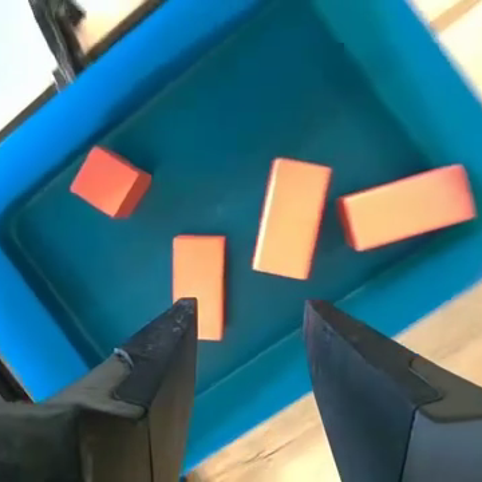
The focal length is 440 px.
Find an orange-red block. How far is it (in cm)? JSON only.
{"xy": [422, 202], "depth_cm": 22.4}
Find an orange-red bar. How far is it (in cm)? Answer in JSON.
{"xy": [297, 189], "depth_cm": 22.8}
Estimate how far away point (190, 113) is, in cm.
26.1
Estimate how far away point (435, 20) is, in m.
0.24
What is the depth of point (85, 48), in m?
0.26
